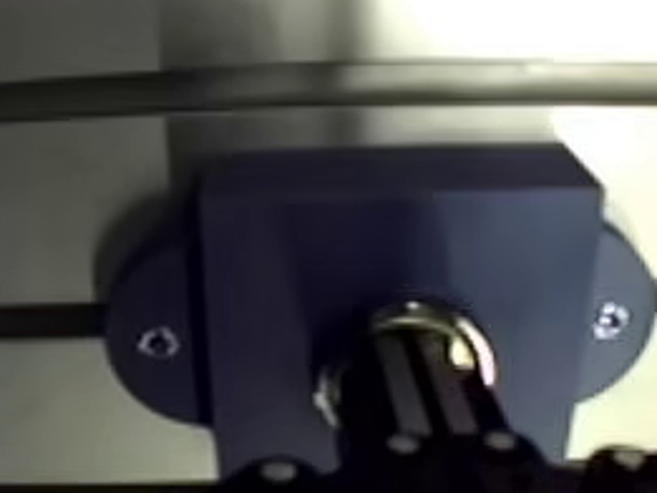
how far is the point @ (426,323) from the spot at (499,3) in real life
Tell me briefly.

Close to 2.5 inches.

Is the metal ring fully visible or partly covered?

The metal ring is partly covered by the dark gripper.

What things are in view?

A blue-grey block with rounded side tabs, a shiny metal ring, screws, a dark gripper and a pale surface with a long grey strip or cable across it.

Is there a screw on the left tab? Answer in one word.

Yes

